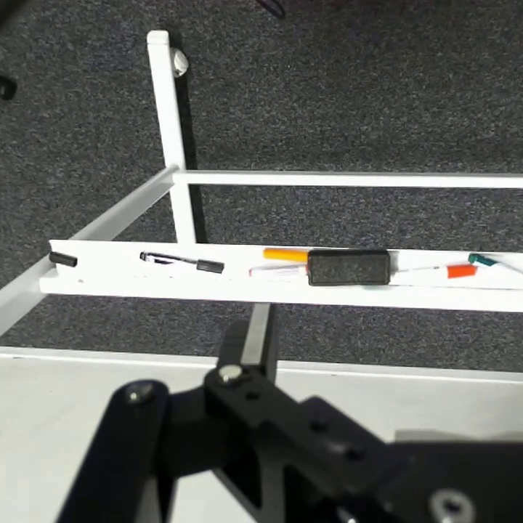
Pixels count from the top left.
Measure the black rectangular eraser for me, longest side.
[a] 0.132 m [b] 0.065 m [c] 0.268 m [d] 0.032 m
a
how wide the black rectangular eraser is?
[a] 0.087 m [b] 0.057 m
b
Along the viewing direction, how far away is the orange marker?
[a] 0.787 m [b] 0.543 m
a
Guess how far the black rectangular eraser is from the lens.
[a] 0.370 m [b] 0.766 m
b
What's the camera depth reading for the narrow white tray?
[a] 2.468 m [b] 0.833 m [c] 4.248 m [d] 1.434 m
b
